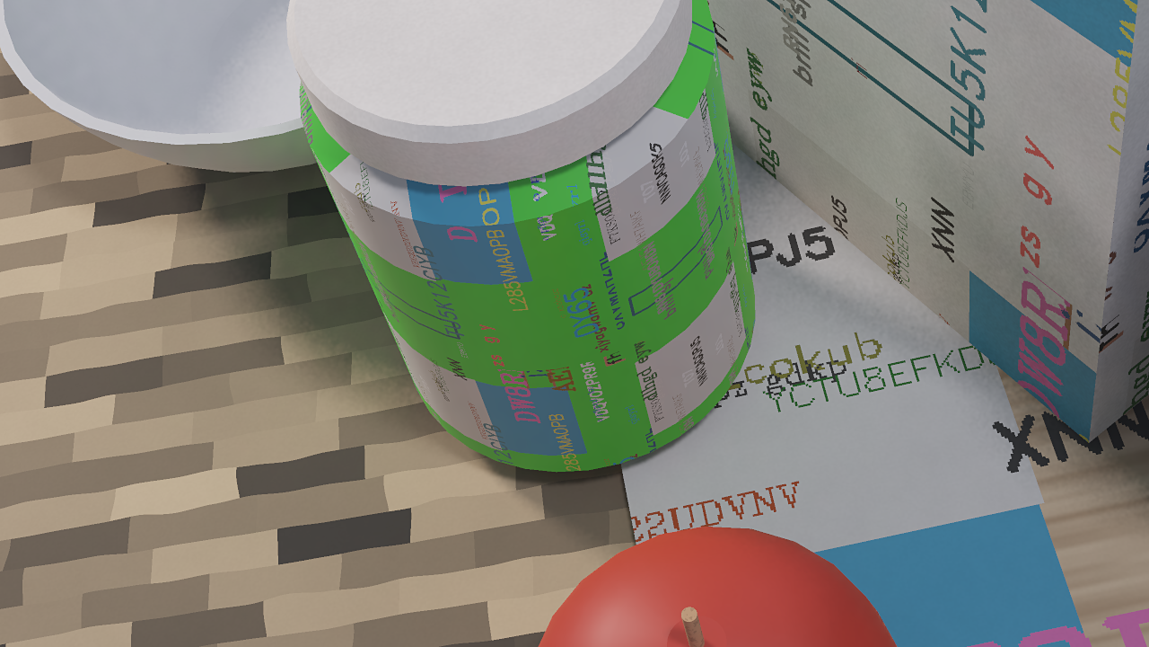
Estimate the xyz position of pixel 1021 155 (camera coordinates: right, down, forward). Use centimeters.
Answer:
(7.8, -3.0, 31.9)

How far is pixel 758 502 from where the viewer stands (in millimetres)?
371

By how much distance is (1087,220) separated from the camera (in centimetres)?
31.4

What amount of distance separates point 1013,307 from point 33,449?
218mm

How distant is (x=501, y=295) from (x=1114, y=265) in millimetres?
108

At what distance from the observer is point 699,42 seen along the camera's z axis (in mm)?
322

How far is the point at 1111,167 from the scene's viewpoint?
0.976 feet

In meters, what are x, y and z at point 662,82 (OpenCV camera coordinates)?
(0.015, -0.041, 0.309)

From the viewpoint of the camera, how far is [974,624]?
34.7 cm

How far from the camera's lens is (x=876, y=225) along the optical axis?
38.7cm

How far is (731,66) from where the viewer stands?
400mm

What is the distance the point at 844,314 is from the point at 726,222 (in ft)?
0.183

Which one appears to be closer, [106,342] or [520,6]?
[520,6]

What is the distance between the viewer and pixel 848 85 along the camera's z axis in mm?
359

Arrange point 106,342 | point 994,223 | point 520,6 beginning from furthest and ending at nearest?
point 106,342, point 994,223, point 520,6

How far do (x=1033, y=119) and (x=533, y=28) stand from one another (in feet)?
0.283

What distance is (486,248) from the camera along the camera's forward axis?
31.5 cm

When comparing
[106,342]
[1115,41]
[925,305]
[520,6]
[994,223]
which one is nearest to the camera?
[1115,41]

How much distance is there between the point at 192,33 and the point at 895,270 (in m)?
0.200

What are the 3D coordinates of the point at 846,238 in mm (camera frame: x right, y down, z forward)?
(60, -19, 404)

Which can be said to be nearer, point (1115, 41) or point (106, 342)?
point (1115, 41)

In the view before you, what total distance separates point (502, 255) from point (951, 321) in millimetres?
115

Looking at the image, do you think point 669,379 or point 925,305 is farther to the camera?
point 925,305
